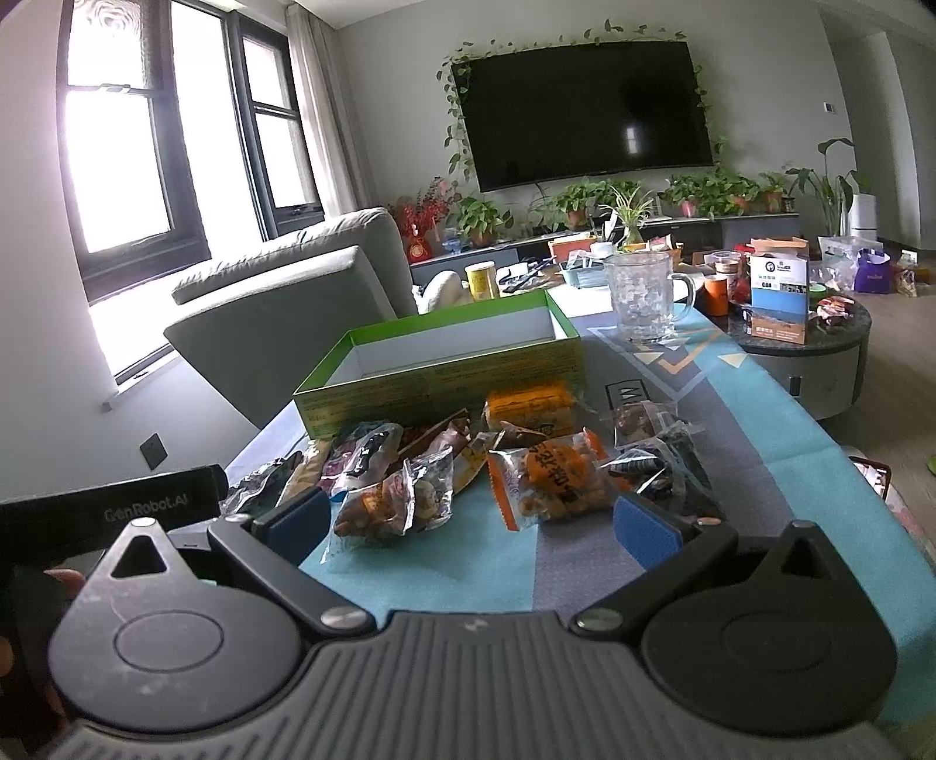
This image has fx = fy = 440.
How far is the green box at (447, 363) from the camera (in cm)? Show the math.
Real span ≈ 26.3 cm
Edge pixels: (293, 395), (579, 336)
Apparent span = √((579 - 293)² + (395 - 336)²) = 292 px
Distance = focal length · real span / apparent span = 440 · 26.3 / 292 = 39.6 cm
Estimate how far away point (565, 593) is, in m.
0.207
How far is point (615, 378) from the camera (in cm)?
41.9
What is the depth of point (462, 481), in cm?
30.8
